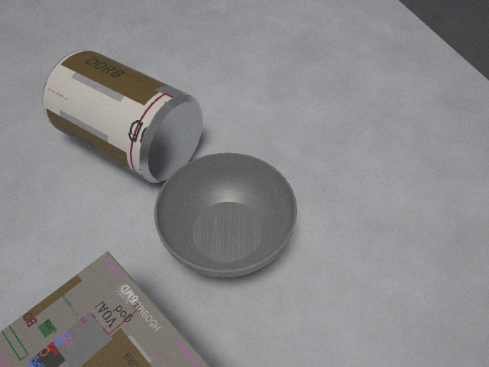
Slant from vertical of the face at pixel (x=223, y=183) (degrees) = 45°
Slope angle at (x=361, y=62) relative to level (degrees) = 0°
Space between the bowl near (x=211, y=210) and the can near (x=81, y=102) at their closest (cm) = 1.6 cm
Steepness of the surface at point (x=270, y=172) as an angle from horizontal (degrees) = 81°
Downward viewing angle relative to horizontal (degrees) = 53°
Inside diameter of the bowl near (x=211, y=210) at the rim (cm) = 9.5 cm
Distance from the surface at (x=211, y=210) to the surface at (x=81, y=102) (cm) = 12.7 cm
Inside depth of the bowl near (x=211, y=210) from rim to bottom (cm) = 3.3 cm
